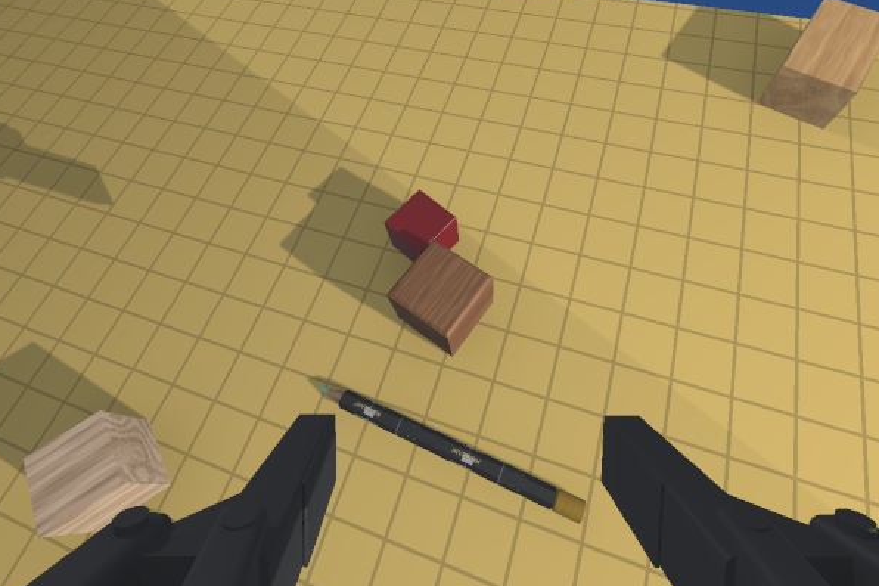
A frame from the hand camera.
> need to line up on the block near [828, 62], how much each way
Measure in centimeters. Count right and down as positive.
21.4, -13.3
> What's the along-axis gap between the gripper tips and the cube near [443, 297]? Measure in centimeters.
11.1
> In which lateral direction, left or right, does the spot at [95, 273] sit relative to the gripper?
left
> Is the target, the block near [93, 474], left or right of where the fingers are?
left
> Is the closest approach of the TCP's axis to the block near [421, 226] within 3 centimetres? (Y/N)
N
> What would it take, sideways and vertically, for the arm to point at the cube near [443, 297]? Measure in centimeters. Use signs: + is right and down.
-0.2, -1.2
